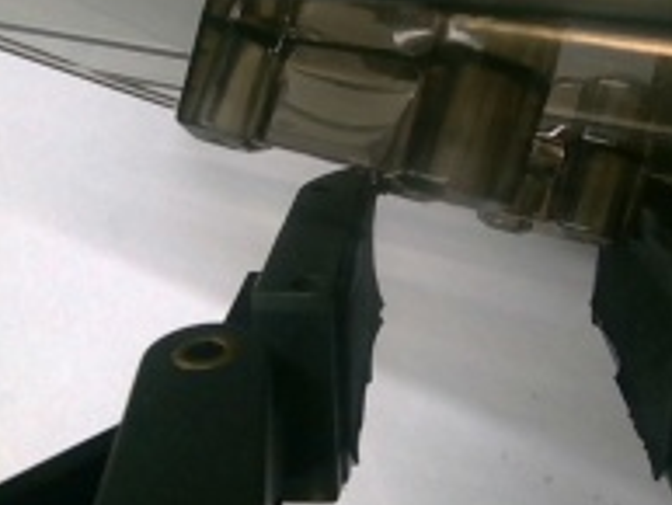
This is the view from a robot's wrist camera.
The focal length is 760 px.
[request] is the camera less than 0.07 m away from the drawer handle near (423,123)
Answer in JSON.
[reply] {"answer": true}
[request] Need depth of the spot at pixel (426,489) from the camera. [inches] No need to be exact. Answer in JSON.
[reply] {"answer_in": 6}
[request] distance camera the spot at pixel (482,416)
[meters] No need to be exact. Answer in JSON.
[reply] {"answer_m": 0.15}
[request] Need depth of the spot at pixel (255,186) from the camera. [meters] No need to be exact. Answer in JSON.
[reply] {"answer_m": 0.19}
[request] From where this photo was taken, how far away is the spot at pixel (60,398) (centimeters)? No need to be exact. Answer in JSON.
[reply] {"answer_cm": 22}
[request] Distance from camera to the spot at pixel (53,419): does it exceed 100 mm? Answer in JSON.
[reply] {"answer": true}
